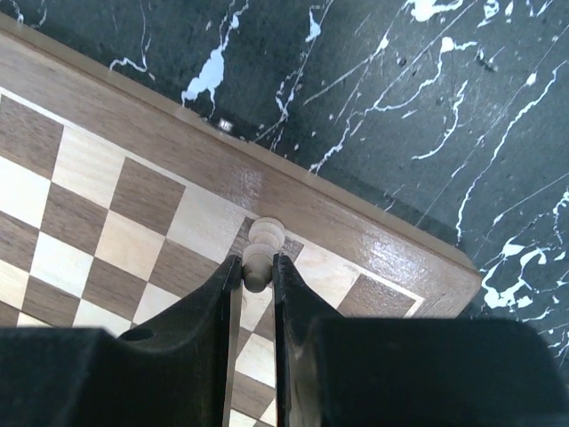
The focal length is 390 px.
viewer distance to the spot at (173, 197) - 180 millimeters.
the spot at (443, 196)–the spot at (68, 263) distance - 196 millimeters.
distance from camera to the spot at (68, 263) - 200 millimeters.
d(the spot at (418, 81), the spot at (173, 197)) - 123 millimeters.
depth of the spot at (418, 81) - 173 millimeters.
the spot at (426, 105) camera depth - 176 millimeters.
measured depth of the spot at (443, 196) - 192 millimeters.
the spot at (381, 43) z-depth - 168 millimeters.
